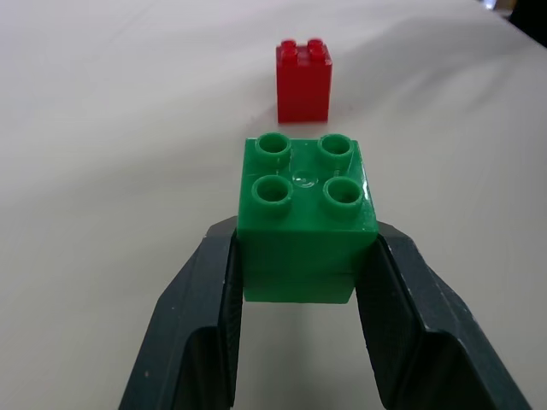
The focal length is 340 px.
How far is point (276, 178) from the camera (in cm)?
8.3
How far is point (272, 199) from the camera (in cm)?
8.5
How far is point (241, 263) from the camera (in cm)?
8.5
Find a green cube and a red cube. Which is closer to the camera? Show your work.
Green cube: at (306, 224), depth: about 7.8 cm
Red cube: at (302, 79), depth: about 20.7 cm
Depths: 7.8 < 20.7
Answer: green cube
